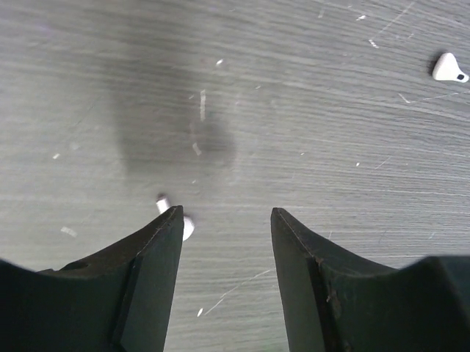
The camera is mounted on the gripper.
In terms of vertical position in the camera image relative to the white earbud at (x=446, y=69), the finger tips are further down.
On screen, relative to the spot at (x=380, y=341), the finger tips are higher.
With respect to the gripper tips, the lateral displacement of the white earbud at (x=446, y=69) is 5.6 inches to the right.
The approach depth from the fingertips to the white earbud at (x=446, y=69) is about 3.6 inches.
